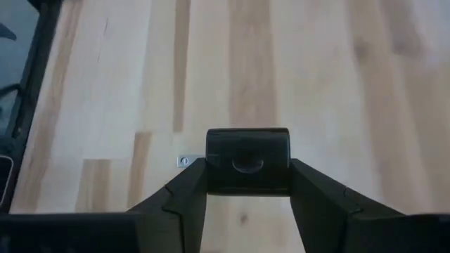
Ignore everything else; how wide is the black block at (247, 150)?
3.7 centimeters or so.
Give the depth of the black block at (247, 150) relative to the camera.
It's about 10.2 centimeters away.
